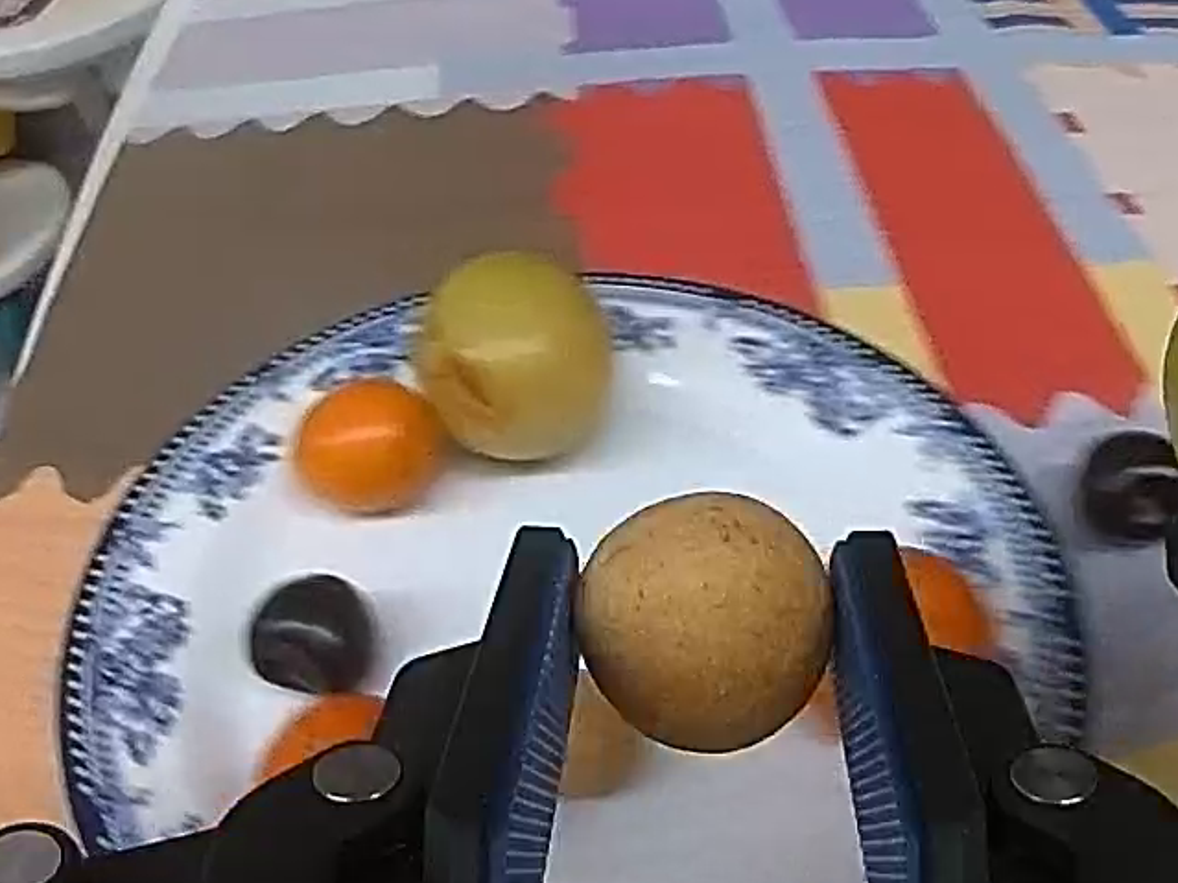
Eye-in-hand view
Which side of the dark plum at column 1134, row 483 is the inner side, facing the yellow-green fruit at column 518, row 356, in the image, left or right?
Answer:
left
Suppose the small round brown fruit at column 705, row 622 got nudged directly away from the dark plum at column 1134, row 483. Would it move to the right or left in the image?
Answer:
left
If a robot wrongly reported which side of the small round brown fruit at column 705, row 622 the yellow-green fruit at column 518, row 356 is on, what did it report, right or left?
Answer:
right
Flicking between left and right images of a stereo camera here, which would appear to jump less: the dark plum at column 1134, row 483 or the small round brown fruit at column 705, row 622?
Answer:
the dark plum
